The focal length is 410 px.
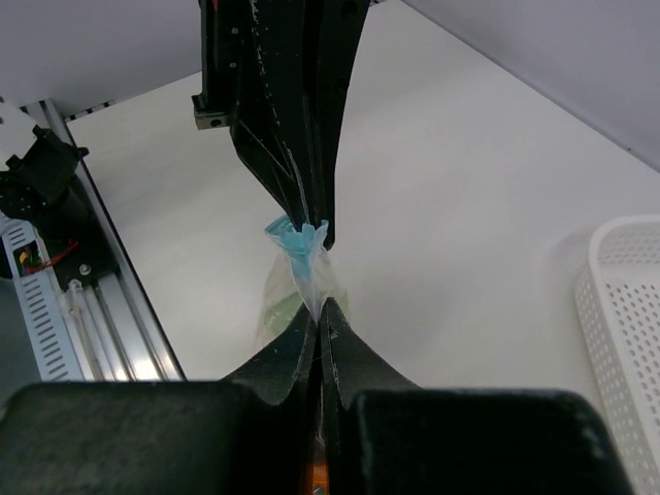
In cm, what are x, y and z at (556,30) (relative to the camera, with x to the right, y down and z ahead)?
(36.2, -35.2, 63.8)

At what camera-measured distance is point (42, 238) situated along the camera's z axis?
524 millimetres

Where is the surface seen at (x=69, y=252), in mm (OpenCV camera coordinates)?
(-336, 1, 516)

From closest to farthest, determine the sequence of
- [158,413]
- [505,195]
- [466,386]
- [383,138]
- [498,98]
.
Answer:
[158,413] → [466,386] → [505,195] → [383,138] → [498,98]

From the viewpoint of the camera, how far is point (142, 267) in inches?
20.29

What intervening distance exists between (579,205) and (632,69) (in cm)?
21.7

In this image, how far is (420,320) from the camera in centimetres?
47.0

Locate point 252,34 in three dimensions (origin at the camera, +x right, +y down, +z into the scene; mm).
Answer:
(-33, -92, 170)

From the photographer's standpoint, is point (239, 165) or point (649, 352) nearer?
point (649, 352)

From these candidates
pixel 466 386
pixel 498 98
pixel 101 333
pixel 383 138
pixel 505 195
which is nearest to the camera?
pixel 466 386

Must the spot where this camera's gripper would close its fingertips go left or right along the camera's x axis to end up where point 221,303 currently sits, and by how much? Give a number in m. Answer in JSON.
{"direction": "left", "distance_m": 0.127}

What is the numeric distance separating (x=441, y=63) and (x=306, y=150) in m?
0.657

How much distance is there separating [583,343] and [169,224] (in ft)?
1.752

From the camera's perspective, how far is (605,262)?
0.483m

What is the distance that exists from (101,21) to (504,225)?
71.3 cm

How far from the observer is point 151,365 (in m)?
0.448

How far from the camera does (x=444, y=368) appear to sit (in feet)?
1.441

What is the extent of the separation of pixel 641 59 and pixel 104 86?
87.1cm

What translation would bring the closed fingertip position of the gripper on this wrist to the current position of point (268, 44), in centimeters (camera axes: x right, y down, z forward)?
(-2.1, -10.4, 1.4)

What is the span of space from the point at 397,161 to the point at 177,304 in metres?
0.367

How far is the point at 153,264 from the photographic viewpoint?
51.8 cm

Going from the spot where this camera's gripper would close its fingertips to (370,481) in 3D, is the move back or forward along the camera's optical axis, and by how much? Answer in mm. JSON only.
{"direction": "back", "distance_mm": 117}

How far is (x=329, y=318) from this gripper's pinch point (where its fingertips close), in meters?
0.031

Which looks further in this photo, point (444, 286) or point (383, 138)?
point (383, 138)

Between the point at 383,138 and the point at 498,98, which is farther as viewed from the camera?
the point at 498,98

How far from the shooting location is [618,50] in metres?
0.579

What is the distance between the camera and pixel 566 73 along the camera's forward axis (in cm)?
65.8
